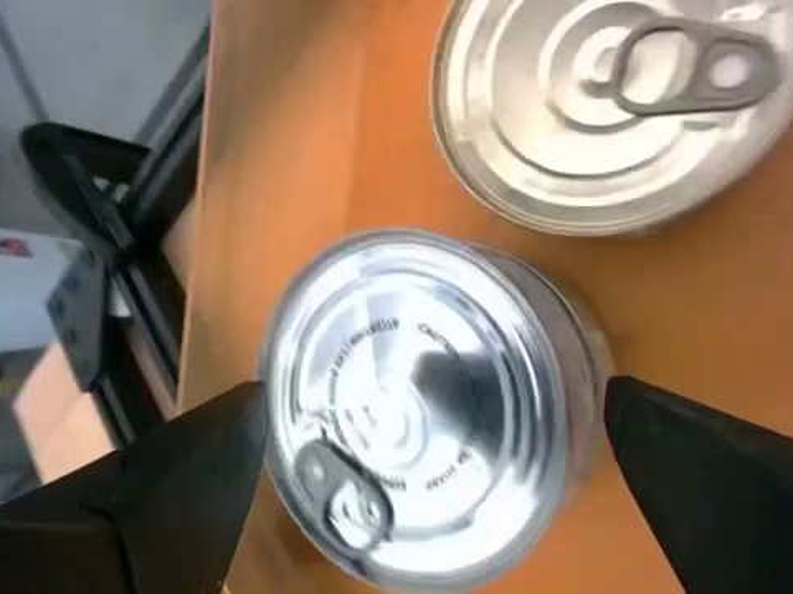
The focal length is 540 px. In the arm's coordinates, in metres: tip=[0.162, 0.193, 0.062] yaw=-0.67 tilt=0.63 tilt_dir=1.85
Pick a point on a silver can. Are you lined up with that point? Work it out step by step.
Silver can: pixel (420, 405)
Going straight down, the gripper lands at: (446, 391)
Offset right in the picture ≈ -0.005 m
Offset up in the picture ≈ -0.003 m
Picture right, in the arm's axes = (cos(yaw), sin(yaw)) = (cos(-0.67), sin(-0.67)) = (0.784, -0.621)
Picture up, in the arm's axes = (-sin(yaw), cos(yaw)) = (0.621, 0.784)
Move = offset right × picture right + offset up × picture up = -0.005 × (0.784, -0.621) + (-0.003) × (0.621, 0.784) = (-0.006, 0.001) m
Target = tip + move = (0.162, 0.193) + (-0.006, 0.001) = (0.156, 0.194) m
Distance to move = √((-0.006)² + 0.001²) = 0.006 m
Lined up (within 0.02 m)? 0.006 < 0.02, so yes
